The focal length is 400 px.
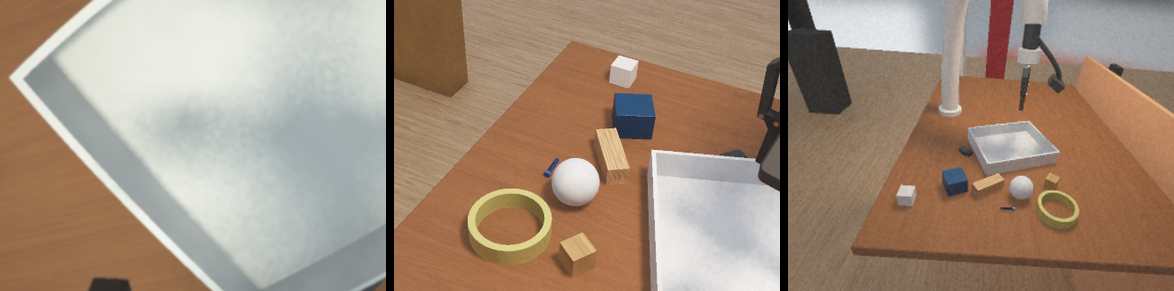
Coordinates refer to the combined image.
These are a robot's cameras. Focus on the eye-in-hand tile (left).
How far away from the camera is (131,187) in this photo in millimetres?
204

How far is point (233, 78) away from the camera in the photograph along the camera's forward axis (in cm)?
20.7

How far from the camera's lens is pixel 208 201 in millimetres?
243

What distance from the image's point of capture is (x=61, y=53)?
0.663ft

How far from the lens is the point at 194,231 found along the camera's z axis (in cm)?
24.2

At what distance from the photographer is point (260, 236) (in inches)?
10.03

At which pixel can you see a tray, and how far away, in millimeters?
[282, 97], 211 millimeters

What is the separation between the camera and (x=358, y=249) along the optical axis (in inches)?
9.78

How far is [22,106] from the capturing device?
0.219 metres
